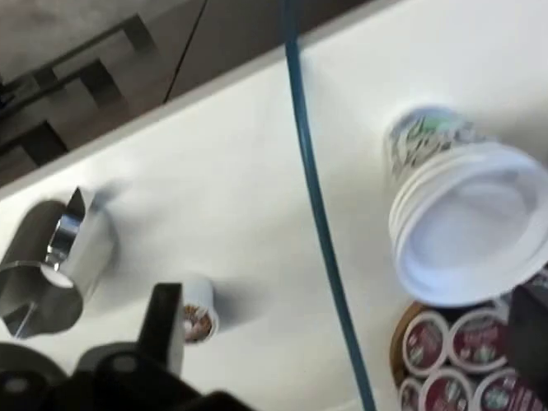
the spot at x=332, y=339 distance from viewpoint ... 534 mm
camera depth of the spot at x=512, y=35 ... 409 mm
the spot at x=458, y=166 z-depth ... 321 mm
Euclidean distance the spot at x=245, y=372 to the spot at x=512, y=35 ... 350 mm
